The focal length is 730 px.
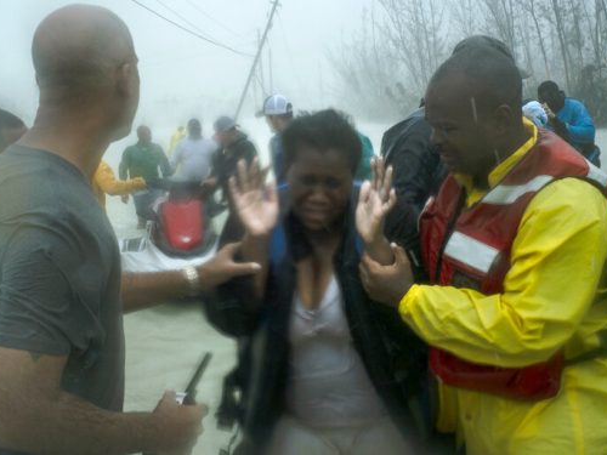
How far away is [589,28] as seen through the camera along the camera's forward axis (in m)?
13.4

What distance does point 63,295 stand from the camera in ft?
4.24

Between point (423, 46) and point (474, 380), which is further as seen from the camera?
point (423, 46)

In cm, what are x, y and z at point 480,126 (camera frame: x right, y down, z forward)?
(44, -25, 184)

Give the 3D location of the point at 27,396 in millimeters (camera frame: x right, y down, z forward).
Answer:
(-486, 297, 1255)

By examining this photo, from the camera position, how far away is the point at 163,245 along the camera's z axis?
5.67 metres

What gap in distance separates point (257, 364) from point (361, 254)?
411 millimetres

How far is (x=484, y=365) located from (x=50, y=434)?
1051mm

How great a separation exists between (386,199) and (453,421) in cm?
74

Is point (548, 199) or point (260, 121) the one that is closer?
point (548, 199)

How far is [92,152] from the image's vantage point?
4.99 feet

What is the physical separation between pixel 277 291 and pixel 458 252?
48 centimetres

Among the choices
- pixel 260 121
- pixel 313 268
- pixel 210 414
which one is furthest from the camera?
pixel 260 121

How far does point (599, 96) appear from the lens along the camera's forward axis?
12.6 metres

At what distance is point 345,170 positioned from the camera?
200 centimetres

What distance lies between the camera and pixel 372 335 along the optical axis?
1.95m

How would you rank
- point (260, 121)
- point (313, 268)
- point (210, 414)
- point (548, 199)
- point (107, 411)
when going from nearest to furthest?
1. point (107, 411)
2. point (548, 199)
3. point (313, 268)
4. point (210, 414)
5. point (260, 121)

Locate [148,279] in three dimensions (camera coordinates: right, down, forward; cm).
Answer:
(-42, 14, 195)

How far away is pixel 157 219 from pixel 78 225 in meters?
4.50

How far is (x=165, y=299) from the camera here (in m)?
1.95

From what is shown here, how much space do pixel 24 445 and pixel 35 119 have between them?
0.66m

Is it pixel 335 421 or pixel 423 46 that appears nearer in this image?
pixel 335 421

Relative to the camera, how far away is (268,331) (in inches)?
76.3
